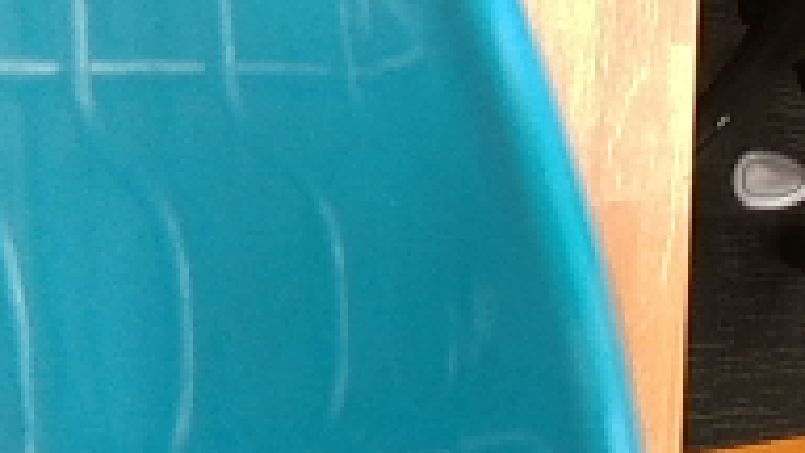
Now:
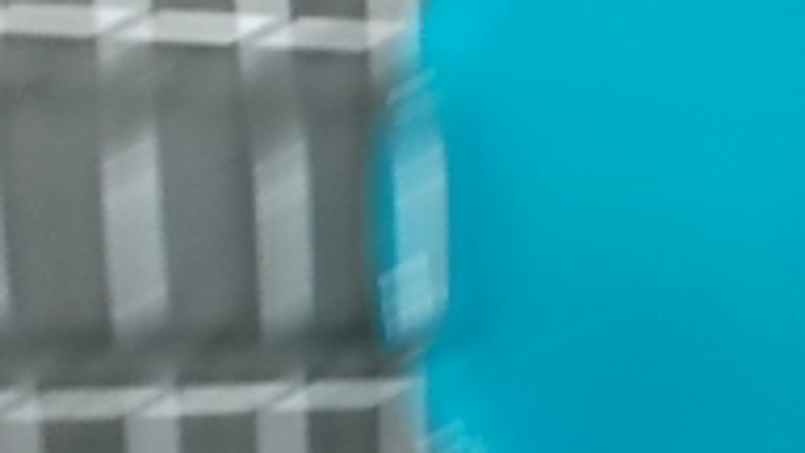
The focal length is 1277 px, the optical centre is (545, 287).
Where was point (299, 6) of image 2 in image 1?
out of view
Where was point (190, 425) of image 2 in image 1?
out of view
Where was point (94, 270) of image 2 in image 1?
out of view
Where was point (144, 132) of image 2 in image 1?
out of view
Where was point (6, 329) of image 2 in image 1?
out of view
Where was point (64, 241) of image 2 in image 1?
out of view
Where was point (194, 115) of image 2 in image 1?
out of view
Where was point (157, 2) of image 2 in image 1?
out of view
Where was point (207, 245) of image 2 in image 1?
out of view
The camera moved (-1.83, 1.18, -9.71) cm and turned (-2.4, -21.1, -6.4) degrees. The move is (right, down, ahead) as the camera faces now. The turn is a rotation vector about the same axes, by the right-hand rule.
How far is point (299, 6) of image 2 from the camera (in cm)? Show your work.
Match in image 1: out of view, so can't triangulate
Estimated depth: about 31.9 cm
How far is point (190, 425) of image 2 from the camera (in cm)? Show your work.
Match in image 1: out of view, so can't triangulate
Estimated depth: about 32.6 cm
